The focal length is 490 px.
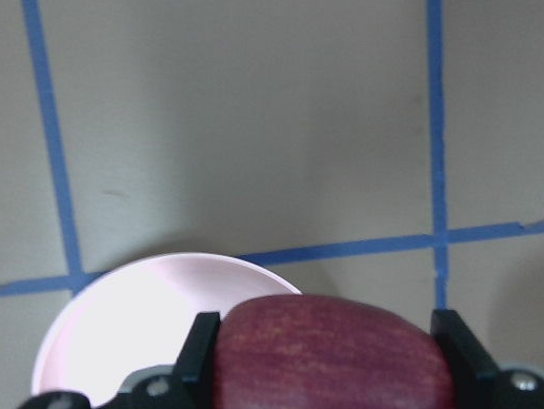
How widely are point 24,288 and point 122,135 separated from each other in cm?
12.1

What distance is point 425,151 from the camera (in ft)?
1.035

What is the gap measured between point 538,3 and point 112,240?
30.8cm

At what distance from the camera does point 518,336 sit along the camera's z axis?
33.7cm

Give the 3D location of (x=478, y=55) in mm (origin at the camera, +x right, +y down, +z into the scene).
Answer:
(129, -93, 306)

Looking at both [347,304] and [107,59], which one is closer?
[347,304]

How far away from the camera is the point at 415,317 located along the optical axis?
334 millimetres

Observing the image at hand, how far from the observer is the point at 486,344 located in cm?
33.8

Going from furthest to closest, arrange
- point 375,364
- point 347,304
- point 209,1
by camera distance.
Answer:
point 209,1
point 347,304
point 375,364

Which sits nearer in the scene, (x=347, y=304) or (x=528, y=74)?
(x=347, y=304)

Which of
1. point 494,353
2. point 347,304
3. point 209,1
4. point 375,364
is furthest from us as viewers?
point 494,353

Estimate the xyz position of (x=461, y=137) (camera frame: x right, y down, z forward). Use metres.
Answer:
(0.122, -0.043, 0.314)

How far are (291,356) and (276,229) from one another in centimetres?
19.2

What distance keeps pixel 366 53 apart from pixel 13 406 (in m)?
0.334

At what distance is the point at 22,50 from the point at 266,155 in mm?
159

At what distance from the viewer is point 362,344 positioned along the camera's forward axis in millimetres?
135

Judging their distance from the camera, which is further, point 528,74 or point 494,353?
point 494,353

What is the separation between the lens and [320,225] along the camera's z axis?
32.2 centimetres

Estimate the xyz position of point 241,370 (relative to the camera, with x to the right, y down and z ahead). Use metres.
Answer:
(-0.008, 0.045, 0.132)

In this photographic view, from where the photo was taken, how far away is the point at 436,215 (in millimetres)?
322

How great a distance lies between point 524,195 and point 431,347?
22.7cm

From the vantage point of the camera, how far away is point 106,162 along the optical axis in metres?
0.315

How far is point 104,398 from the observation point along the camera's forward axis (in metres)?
0.331
